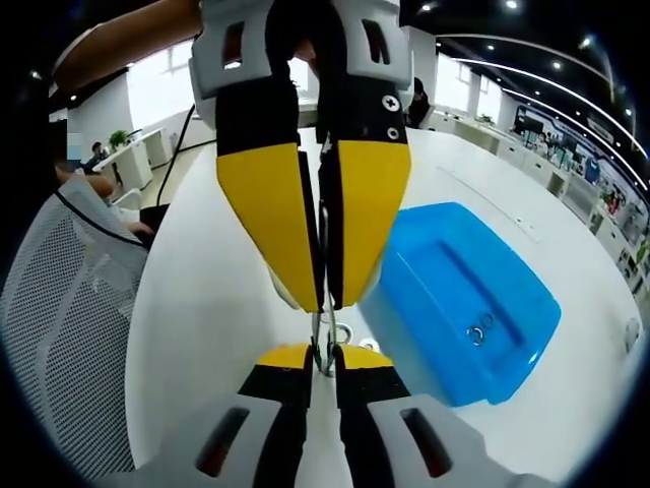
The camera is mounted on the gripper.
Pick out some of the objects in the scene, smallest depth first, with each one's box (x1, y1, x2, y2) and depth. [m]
1. metal ring: [466, 326, 484, 346]; 0.141 m
2. metal ring: [359, 339, 381, 353]; 0.148 m
3. metal ring: [479, 312, 496, 329]; 0.151 m
4. blue plastic tray: [380, 203, 561, 406]; 0.153 m
5. white cabinet: [429, 113, 456, 133]; 2.512 m
6. white cabinet: [140, 128, 173, 168]; 2.620 m

